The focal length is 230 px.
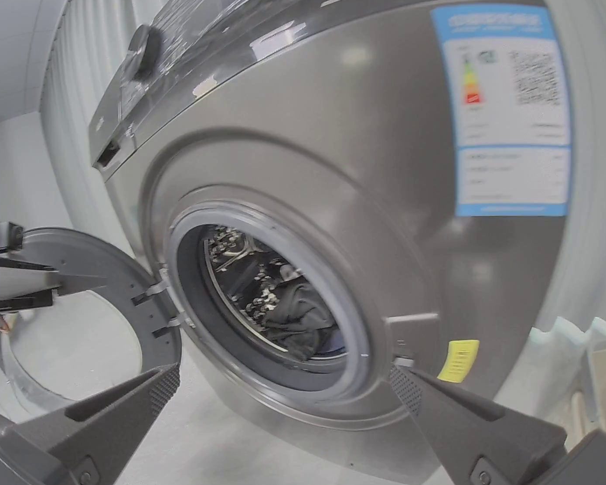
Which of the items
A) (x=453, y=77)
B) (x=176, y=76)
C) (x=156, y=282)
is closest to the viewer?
(x=453, y=77)

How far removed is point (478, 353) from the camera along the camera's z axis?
140 millimetres

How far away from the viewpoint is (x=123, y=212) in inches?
12.98

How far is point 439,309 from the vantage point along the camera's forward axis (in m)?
0.145

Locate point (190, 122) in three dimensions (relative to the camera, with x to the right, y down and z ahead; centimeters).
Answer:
(-9.6, -10.6, 17.0)

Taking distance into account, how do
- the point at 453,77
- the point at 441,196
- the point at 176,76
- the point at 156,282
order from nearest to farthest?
1. the point at 453,77
2. the point at 441,196
3. the point at 176,76
4. the point at 156,282

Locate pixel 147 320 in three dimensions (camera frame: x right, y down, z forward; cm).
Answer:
(-27.8, 14.0, 33.7)

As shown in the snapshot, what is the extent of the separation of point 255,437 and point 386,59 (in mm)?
778

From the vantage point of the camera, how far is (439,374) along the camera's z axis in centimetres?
16.6

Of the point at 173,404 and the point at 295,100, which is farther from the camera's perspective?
the point at 173,404

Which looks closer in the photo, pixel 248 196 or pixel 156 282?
pixel 248 196

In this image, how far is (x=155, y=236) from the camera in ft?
1.031

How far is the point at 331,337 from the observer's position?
16.21 inches

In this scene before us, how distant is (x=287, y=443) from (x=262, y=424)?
8.5 centimetres

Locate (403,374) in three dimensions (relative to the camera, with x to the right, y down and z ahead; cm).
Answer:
(4.4, 5.5, 8.4)

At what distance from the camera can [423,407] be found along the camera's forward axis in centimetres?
6.8

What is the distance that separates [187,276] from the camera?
347mm

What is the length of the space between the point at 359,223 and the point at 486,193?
0.262 feet

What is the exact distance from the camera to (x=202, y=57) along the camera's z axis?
0.133 m

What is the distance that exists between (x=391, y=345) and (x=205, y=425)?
2.311ft

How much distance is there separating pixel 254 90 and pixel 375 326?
205mm

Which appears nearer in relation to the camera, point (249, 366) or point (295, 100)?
point (295, 100)

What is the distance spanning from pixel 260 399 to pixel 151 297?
291 millimetres
